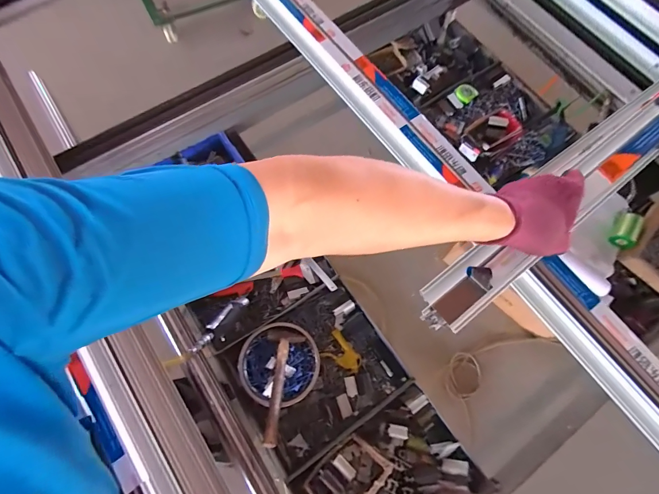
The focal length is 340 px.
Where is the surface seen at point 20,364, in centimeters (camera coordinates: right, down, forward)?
(-17.0, 6.5, 18.6)

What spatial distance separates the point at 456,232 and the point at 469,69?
3.881ft

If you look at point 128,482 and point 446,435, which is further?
point 446,435

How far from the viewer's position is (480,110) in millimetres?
1191

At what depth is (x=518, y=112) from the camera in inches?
47.18

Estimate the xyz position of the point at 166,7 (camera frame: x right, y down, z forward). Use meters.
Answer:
(-0.824, -1.207, 1.703)

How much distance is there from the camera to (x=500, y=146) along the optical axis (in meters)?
1.070

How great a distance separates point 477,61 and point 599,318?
1.136m

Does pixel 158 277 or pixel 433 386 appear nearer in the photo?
pixel 158 277

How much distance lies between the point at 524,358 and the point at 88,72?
1977 mm

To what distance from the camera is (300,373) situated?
891 millimetres

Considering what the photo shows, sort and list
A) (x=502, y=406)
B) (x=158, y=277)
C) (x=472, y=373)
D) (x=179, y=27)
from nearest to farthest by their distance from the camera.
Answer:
1. (x=158, y=277)
2. (x=502, y=406)
3. (x=472, y=373)
4. (x=179, y=27)

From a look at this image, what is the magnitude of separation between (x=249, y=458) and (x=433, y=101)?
1200mm

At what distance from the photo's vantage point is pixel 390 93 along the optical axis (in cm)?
57.2

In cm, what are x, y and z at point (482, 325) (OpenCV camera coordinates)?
(66.4, 34.3, 146.5)

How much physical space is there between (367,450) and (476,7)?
1.478 meters

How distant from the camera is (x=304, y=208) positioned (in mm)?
262

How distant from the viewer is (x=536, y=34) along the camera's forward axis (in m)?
1.187

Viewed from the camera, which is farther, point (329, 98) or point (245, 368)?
point (329, 98)

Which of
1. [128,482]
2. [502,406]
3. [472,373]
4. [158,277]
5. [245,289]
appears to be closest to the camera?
[158,277]

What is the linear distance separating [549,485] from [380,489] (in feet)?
1.898

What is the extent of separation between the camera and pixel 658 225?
0.995 m

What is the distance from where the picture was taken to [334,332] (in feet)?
3.183
